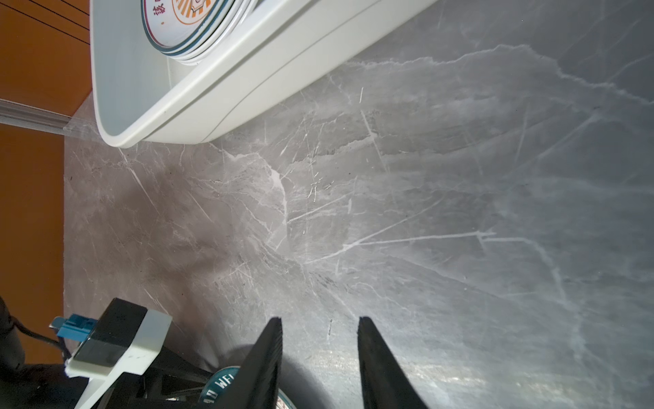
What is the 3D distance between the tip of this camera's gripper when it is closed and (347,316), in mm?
97

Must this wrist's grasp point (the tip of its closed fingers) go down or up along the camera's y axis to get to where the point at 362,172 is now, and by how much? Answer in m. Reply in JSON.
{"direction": "up", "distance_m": 0.069}

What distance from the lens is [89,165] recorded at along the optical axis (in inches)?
20.26

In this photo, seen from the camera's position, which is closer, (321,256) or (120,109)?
(321,256)

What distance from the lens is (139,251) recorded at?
368 millimetres

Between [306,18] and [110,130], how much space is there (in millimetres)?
220

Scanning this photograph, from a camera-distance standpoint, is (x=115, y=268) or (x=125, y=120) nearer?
(x=125, y=120)

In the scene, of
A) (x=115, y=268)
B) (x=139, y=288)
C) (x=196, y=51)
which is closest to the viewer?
(x=196, y=51)

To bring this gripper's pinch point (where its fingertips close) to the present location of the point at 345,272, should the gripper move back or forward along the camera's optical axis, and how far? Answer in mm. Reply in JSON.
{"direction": "forward", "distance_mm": 89}

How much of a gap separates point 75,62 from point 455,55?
29.38 inches

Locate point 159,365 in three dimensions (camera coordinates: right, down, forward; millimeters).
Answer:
(-153, 150, 219)

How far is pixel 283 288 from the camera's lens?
0.21 metres

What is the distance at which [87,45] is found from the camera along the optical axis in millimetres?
475

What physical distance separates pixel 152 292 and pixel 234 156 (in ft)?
0.82

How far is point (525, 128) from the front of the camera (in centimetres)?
13.1

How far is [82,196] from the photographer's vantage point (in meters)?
0.53

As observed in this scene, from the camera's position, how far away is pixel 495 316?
0.13m

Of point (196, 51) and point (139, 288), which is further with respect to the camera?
point (139, 288)

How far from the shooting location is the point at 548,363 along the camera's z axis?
0.12 metres

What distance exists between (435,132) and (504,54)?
54 mm

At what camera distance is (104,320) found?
160mm

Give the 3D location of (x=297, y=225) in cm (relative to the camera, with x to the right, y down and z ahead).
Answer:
(-2.0, 2.3, 21.1)

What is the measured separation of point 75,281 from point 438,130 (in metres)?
0.77

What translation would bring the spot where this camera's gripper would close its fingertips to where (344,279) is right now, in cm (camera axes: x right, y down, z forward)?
(2.1, 1.1, 9.0)

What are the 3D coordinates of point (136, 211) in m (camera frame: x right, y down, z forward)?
(-0.304, 0.022, 0.382)

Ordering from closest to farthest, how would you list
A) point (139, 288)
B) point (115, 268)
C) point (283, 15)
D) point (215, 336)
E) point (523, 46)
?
point (283, 15), point (523, 46), point (215, 336), point (139, 288), point (115, 268)

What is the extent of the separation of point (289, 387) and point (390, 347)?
0.353 feet
